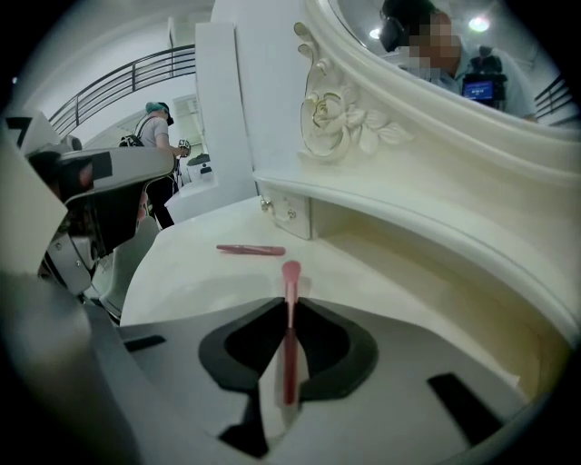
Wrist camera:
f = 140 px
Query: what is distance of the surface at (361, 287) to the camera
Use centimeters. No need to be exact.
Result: The surface at (361, 287) sits about 12 cm away.
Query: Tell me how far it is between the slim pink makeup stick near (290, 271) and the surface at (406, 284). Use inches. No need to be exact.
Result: It comes to 5 in.
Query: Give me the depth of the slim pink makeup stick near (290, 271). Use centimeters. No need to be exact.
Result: That's 12 cm.
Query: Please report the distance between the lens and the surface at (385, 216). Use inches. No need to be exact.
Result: Maybe 3 in.
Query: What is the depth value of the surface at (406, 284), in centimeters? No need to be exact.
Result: 11 cm or so.
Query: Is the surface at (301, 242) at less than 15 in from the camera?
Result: Yep.
